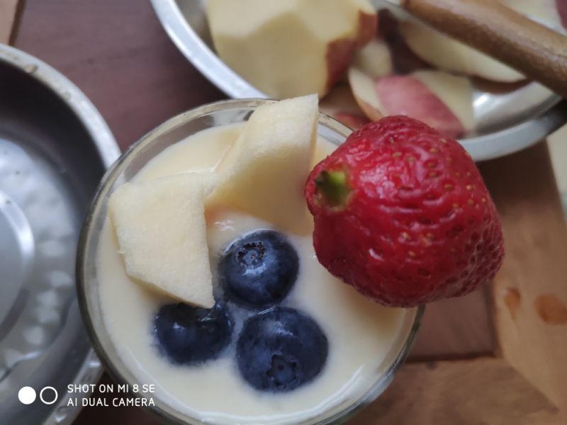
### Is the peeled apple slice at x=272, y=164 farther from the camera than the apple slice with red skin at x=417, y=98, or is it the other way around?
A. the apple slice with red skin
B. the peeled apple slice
A.

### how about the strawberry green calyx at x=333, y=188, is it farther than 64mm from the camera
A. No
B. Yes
B.

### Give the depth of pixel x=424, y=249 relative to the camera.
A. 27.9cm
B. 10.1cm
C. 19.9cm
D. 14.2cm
D.

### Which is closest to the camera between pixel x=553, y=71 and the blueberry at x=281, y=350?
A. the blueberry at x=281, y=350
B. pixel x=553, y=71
A.

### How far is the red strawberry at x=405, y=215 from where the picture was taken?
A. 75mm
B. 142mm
B.

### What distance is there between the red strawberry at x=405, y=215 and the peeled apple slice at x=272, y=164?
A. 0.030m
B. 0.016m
A.

